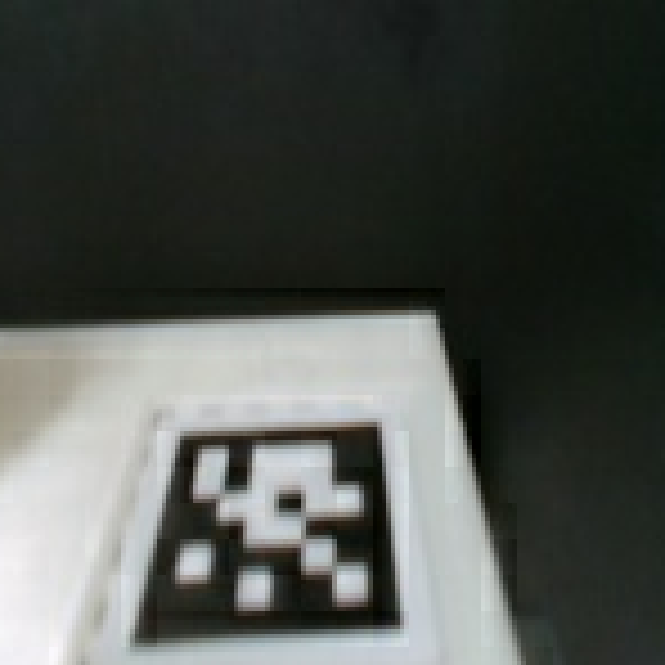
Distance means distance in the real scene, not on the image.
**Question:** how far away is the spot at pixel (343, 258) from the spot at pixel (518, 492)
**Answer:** approximately 3.0 centimetres

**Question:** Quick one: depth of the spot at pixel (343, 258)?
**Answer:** approximately 9.2 centimetres

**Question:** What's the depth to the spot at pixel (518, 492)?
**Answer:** approximately 9.6 centimetres

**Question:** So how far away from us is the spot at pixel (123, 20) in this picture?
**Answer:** approximately 8.8 centimetres

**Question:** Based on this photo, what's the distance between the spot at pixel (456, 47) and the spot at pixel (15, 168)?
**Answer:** approximately 5.7 centimetres

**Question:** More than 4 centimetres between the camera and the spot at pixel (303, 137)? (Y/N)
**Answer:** Y

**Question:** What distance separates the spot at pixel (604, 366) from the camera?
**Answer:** approximately 9.2 centimetres

